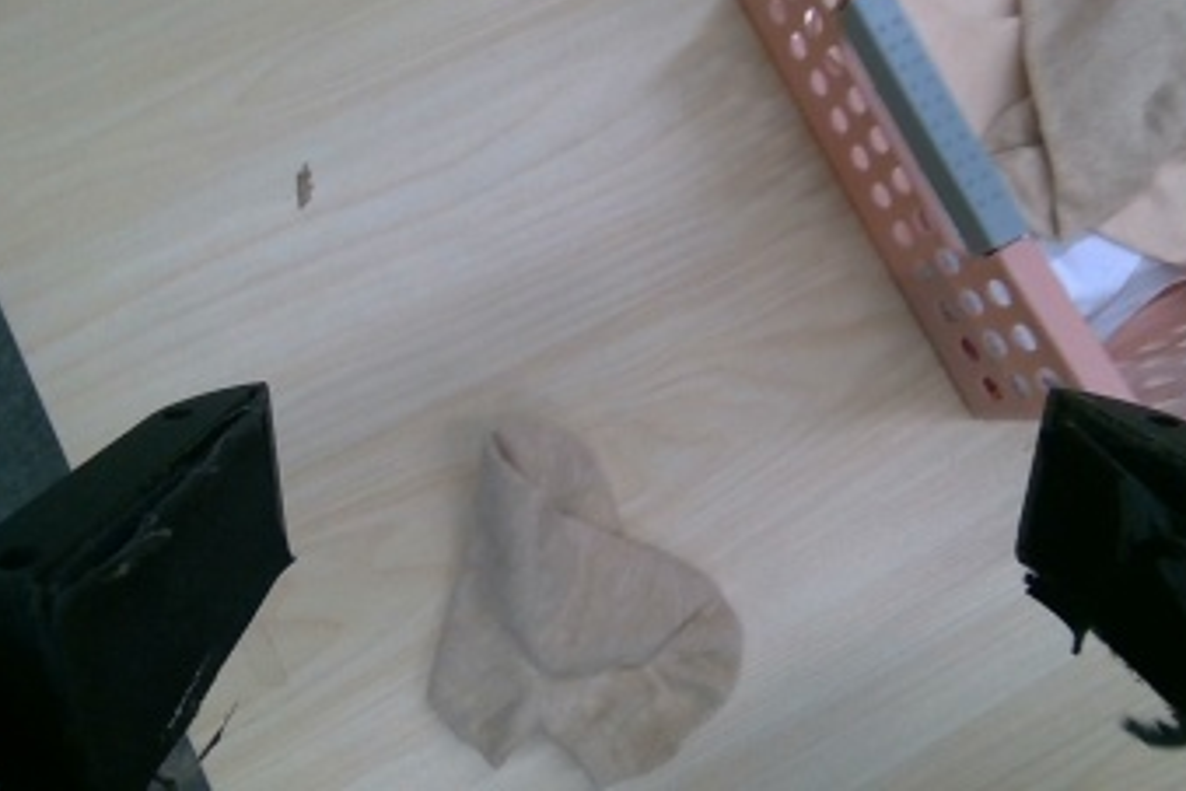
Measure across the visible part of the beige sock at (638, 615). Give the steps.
Physical size ≈ 10.3 cm
Edges: (454, 579), (742, 636)
Size in pixels = √((742 - 454)² + (636 - 579)²) = 294 px
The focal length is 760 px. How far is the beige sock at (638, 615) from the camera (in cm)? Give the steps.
Distance from the camera = focal length · physical size / size in pixels = 760 · 10.3 / 294 = 26.6 cm
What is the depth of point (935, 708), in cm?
26.7
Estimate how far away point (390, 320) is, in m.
0.27
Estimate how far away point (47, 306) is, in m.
0.27
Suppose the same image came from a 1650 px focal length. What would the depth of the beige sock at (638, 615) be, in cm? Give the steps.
Distance from the camera = focal length · physical size / size in pixels = 1650 · 10.3 / 294 = 57.8 cm
